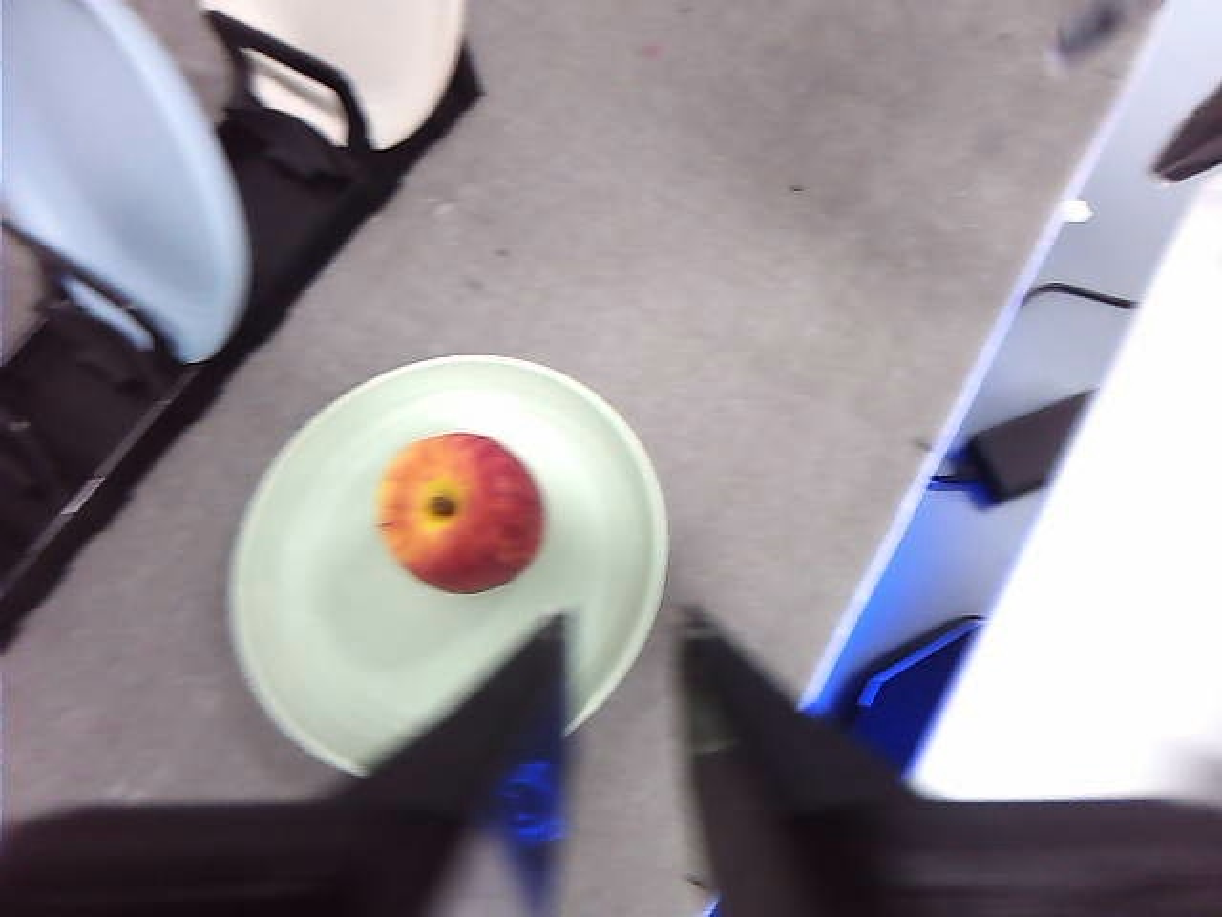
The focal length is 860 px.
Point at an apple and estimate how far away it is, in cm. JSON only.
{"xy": [461, 505], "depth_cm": 31.4}
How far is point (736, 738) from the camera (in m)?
0.089
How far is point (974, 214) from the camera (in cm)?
46.4
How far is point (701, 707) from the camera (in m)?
0.100
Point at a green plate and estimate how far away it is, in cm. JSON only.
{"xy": [358, 654], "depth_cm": 40.8}
